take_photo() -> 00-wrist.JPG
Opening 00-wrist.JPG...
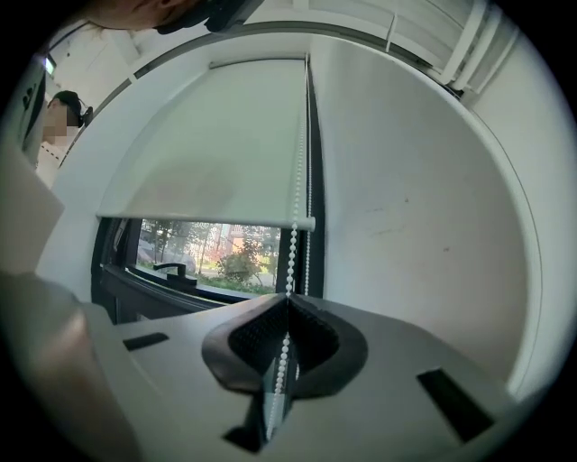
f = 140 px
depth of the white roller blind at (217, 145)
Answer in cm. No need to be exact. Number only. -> 28
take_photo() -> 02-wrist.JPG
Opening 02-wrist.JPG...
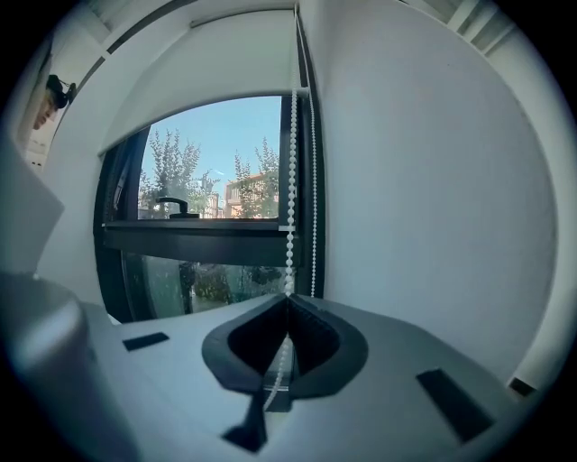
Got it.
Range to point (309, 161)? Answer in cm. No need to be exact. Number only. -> 22
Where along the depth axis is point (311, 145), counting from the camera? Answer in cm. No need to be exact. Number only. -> 22
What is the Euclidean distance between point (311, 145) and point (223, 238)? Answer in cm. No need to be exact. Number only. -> 25
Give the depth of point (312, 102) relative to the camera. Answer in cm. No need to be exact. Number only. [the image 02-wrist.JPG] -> 22
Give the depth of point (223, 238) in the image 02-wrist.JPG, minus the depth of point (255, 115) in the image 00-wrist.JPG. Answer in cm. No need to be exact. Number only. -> -5
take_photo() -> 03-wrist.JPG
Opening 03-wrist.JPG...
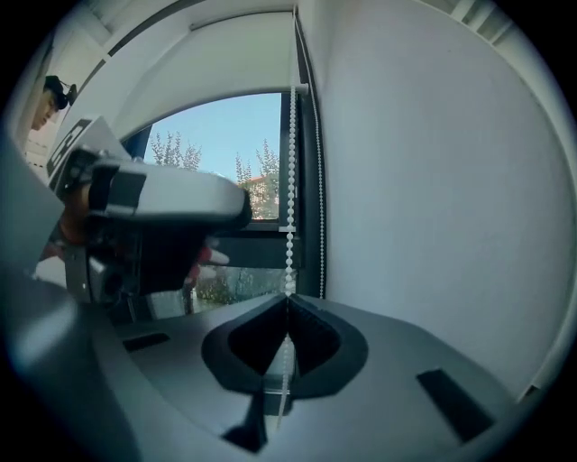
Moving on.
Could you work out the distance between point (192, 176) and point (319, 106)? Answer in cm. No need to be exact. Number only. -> 30
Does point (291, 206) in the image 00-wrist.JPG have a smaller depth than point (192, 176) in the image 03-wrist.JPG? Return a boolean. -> False
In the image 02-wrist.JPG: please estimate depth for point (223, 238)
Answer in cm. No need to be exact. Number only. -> 27
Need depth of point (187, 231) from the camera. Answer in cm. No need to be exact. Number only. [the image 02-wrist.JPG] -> 27
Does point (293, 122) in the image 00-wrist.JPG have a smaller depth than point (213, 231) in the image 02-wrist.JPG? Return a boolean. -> False
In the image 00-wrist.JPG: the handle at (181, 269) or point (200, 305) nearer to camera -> point (200, 305)
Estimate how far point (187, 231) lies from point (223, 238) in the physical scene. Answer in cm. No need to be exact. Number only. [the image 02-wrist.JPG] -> 9
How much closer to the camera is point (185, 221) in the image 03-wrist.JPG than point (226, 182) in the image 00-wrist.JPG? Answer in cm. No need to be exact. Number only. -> 19
